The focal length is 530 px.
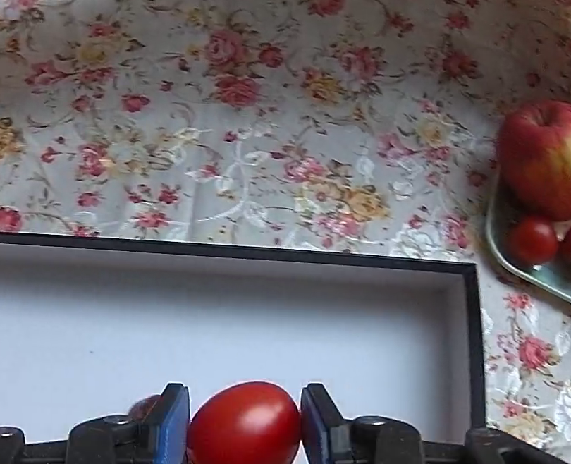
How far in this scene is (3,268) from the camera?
273 mm

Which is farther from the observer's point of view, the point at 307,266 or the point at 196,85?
the point at 196,85

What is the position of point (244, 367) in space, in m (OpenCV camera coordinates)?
(-0.021, 0.071, 0.270)

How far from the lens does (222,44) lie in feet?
1.08

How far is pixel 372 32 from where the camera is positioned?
1.118 feet

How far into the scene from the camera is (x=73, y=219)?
301 millimetres

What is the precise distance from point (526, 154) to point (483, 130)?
78 millimetres

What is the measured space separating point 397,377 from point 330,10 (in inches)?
9.13

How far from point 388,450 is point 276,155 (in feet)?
0.90

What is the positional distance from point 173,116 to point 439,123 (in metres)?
0.19

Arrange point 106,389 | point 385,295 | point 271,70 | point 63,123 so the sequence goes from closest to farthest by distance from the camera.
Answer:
point 106,389 → point 385,295 → point 63,123 → point 271,70

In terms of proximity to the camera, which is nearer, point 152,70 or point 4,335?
point 4,335

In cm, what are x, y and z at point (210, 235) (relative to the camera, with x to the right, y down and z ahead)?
(-4.4, 0.2, 30.7)

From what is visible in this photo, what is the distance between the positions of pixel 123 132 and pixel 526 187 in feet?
0.86

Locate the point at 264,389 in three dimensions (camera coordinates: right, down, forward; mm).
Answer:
(-6, 44, 144)

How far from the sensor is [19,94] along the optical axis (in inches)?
11.51

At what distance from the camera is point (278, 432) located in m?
0.14

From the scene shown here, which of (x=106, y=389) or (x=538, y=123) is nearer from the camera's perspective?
(x=106, y=389)

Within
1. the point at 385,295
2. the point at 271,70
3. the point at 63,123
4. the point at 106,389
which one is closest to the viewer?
the point at 106,389

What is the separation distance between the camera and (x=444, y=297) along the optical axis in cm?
28.6

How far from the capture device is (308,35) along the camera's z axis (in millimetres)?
335

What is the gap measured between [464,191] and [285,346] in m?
0.17

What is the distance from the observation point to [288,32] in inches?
13.05
